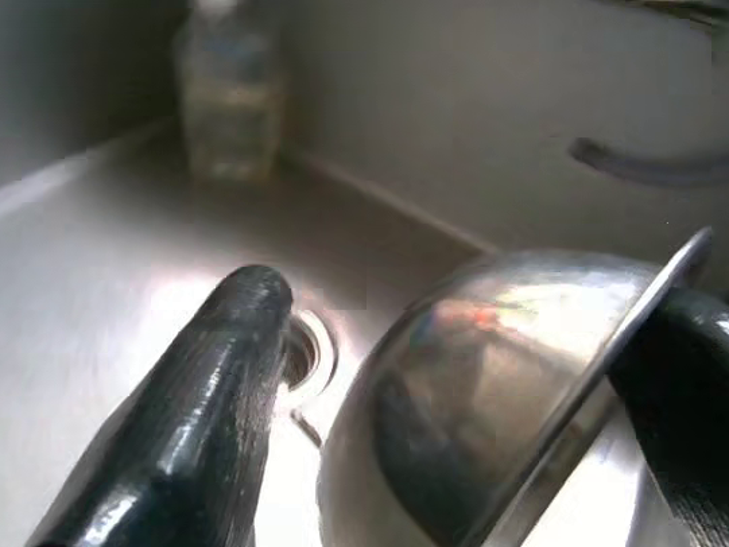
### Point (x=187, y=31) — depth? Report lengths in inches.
16.7 inches

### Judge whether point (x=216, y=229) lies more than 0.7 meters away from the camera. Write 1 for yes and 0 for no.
0

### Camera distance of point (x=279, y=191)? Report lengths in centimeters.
50.2 centimeters

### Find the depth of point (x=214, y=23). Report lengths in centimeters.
41.4 centimeters

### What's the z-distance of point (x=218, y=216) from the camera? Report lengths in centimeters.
47.1 centimeters

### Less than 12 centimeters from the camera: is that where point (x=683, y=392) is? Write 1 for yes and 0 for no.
1

